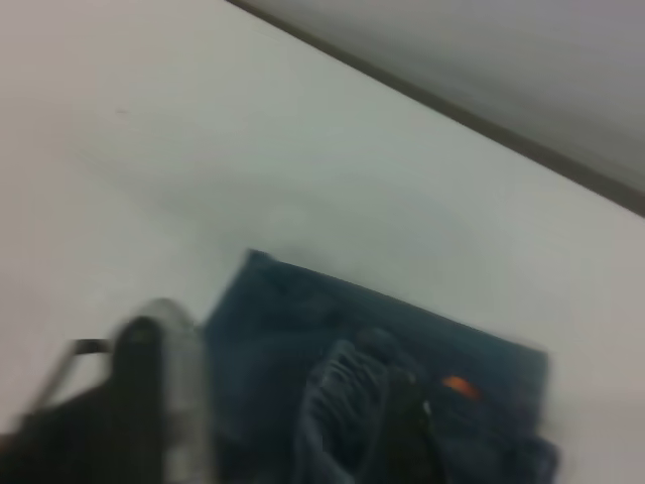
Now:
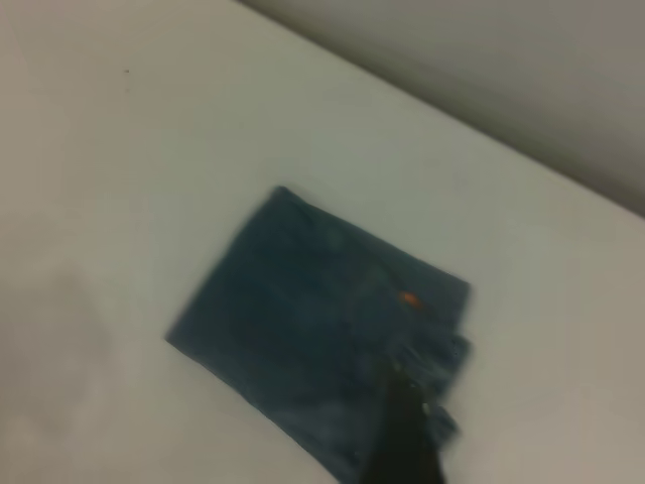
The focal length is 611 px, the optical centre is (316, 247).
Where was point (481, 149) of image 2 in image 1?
[551, 214]
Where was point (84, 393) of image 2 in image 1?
out of view
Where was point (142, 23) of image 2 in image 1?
[134, 61]
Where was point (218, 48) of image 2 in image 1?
[215, 87]
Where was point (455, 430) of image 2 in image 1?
out of view
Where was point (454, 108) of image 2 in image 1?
[529, 141]
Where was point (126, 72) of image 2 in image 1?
[113, 122]
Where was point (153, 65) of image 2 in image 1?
[143, 112]
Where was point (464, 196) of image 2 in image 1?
[521, 284]
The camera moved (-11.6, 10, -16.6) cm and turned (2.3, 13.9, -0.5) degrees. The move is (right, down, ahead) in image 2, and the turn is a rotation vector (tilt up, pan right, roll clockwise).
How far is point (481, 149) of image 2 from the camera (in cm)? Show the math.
Same point in image 1: (551, 214)
Lens distortion: small
Without the rotation = (551, 214) rotated by (-2.3, -13.9, 0.5) degrees = (392, 241)
Parallax in y = 241 − 149 = 92 px
Pixels from centre = 241 − 247 = -6 px
Depth = (focal length × move down − pixels from centre × move ahead) / parallax = (611 × 10 − (-6) × (-16.6)) / 92 = (6110 − 99.6) / 92 = 6010.4 / 92 = 65.3 cm
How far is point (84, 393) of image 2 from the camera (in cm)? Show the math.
Same point in image 1: out of view, so can't triangulate
Estimated depth ≈ 58.7 cm
